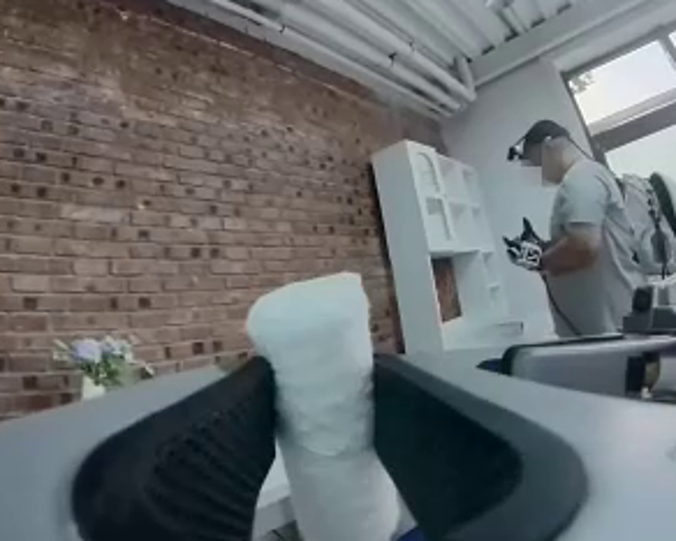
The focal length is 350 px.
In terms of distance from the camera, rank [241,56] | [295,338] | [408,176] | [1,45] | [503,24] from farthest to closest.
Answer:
[503,24] → [408,176] → [241,56] → [1,45] → [295,338]

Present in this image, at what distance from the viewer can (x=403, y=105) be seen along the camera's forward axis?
2.636m

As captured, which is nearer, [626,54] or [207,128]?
[207,128]

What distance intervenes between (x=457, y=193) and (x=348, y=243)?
36.04 inches

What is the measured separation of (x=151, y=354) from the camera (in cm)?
110.2

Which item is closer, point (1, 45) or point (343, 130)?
point (1, 45)

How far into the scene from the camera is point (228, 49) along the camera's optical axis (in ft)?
4.819

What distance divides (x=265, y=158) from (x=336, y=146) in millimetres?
545

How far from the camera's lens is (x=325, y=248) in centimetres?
174.8

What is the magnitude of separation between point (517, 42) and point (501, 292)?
6.649 ft

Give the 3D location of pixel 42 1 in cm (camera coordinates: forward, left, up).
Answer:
(82.9, 116.7, 100.3)

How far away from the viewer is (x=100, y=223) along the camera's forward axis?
1.018 metres

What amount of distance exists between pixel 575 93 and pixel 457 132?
108.9cm

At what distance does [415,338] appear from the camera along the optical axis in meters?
1.892

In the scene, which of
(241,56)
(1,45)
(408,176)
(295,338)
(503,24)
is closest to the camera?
(295,338)

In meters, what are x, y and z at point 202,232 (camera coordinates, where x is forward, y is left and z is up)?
(1.290, 0.523, 0.137)

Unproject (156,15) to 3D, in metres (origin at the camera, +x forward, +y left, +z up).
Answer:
(1.194, 0.835, 1.145)

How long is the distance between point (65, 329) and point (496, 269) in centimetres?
255.6

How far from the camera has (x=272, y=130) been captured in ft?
5.260

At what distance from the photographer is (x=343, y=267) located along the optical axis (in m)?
1.817

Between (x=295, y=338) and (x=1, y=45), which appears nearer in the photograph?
(x=295, y=338)

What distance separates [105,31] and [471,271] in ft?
8.239

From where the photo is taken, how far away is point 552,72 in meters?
2.283
